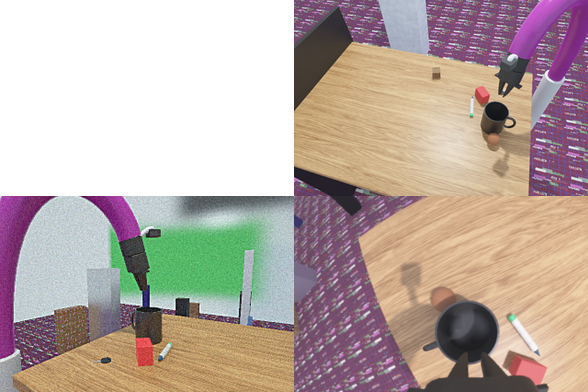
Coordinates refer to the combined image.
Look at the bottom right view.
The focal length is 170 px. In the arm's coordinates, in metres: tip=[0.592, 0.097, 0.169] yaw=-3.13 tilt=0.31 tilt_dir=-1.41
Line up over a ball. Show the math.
Ball: pixel (442, 298)
Where the gripper would land: (473, 341)
Gap right in the image ≈ -0.053 m
Gap up in the image ≈ 0.079 m
Image right, in the arm's axes = (cos(yaw), sin(yaw)) = (cos(-3.13), sin(-3.13)) = (-1.000, -0.012)
Image up, in the arm's axes = (-sin(yaw), cos(yaw)) = (0.012, -1.000)
Move = gap right × image right + gap up × image up = -0.053 × (-1.000, -0.012) + 0.079 × (0.012, -1.000) = (0.054, -0.078) m
Goal = tip + move = (0.592, 0.097) + (0.054, -0.078) = (0.646, 0.019) m
Length of the move = √(0.054² + (-0.078)²) = 0.095 m
Already lined up (within 0.02 m)? 0.095 ≥ 0.02, so no
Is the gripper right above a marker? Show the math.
Marker: pixel (524, 333)
Where the gripper would land: (473, 341)
Gap right in the image ≈ 0.102 m
Gap up in the image ≈ 0.014 m
Image right, in the arm's axes = (cos(yaw), sin(yaw)) = (cos(-3.13), sin(-3.13)) = (-1.000, -0.012)
Image up, in the arm's axes = (-sin(yaw), cos(yaw)) = (0.012, -1.000)
Move = gap right × image right + gap up × image up = 0.102 × (-1.000, -0.012) + 0.014 × (0.012, -1.000) = (-0.102, -0.015) m
Goal = tip + move = (0.592, 0.097) + (-0.102, -0.015) = (0.490, 0.082) m
Length of the move = √((-0.102)² + (-0.015)²) = 0.103 m
Lined up (within 0.02 m)? 0.103 ≥ 0.02, so no
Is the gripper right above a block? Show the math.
Block: pixel (528, 369)
Where the gripper would land: (473, 341)
Gap right in the image ≈ 0.099 m
Gap up in the image ≈ -0.049 m
Image right, in the arm's axes = (cos(yaw), sin(yaw)) = (cos(-3.13), sin(-3.13)) = (-1.000, -0.012)
Image up, in the arm's axes = (-sin(yaw), cos(yaw)) = (0.012, -1.000)
Move = gap right × image right + gap up × image up = 0.099 × (-1.000, -0.012) + (-0.049) × (0.012, -1.000) = (-0.100, 0.048) m
Goal = tip + move = (0.592, 0.097) + (-0.100, 0.048) = (0.492, 0.145) m
Length of the move = √((-0.100)² + 0.048²) = 0.111 m
Lined up (within 0.02 m)? 0.111 ≥ 0.02, so no
